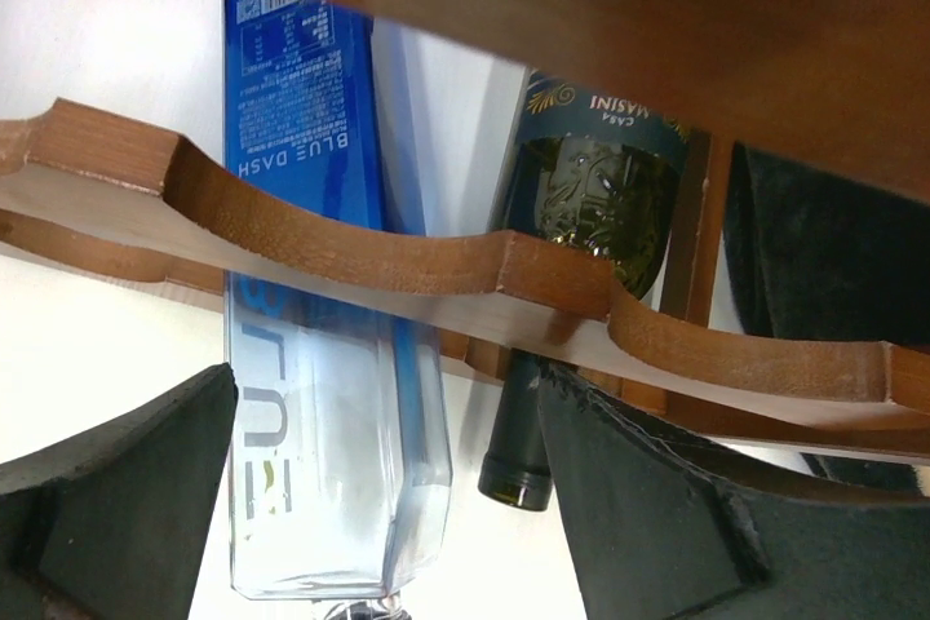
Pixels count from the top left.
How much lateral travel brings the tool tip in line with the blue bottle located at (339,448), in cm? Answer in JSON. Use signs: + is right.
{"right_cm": -1.4}
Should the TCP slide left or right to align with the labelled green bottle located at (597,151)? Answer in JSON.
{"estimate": "right"}
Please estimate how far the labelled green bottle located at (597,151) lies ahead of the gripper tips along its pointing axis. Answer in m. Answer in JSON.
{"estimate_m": 0.097}
